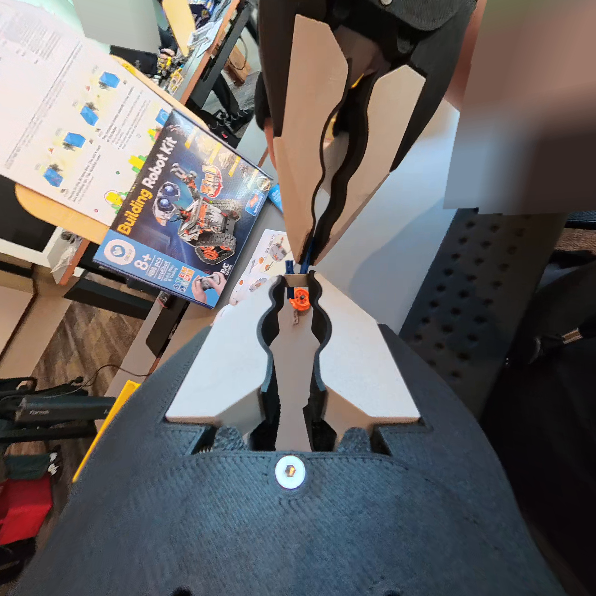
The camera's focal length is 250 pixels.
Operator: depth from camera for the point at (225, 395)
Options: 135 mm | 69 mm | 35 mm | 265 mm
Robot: 69 mm
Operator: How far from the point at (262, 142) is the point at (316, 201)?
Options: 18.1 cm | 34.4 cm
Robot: 34.4 cm
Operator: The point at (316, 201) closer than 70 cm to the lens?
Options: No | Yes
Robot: Yes
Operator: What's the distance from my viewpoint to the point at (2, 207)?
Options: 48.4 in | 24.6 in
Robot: 48.4 in
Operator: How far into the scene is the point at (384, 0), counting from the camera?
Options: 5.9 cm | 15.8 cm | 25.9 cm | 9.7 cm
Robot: 9.7 cm
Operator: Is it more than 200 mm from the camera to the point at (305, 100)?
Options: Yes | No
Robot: No
